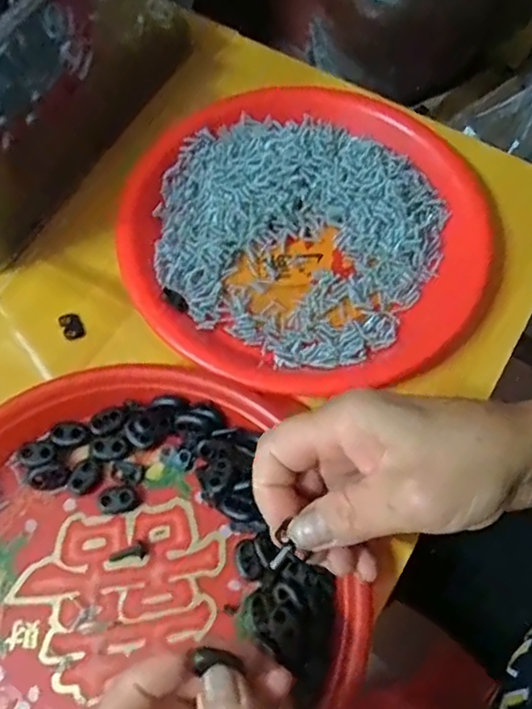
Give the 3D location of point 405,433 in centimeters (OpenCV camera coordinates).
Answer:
(5.4, 3.0, 24.1)

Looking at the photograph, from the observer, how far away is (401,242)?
407 millimetres

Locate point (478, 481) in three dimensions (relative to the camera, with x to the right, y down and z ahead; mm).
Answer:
(79, 47, 232)

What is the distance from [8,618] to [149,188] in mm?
269

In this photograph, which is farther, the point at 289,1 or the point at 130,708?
the point at 289,1

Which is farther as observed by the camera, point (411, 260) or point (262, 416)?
point (411, 260)

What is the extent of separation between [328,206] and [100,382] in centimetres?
18.8

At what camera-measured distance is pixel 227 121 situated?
0.452m

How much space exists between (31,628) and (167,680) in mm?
114

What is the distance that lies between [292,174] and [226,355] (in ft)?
0.430

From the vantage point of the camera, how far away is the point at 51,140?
0.388 metres

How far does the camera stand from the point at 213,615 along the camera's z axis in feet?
1.054

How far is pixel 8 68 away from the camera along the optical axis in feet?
1.174

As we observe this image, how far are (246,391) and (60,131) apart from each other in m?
0.198

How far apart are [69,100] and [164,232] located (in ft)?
0.312

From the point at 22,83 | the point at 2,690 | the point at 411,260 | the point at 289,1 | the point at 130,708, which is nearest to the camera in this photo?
the point at 130,708

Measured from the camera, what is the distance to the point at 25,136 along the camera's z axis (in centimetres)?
37.1

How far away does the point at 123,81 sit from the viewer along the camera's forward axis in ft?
1.418

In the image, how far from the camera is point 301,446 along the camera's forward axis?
25.8 centimetres

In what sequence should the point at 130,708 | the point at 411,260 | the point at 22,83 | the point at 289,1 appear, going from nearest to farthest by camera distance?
the point at 130,708, the point at 22,83, the point at 411,260, the point at 289,1

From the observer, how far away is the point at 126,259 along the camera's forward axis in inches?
15.46

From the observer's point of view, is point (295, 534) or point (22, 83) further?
point (22, 83)

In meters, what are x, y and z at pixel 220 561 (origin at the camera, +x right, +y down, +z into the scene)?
(-0.024, 0.110, 0.332)
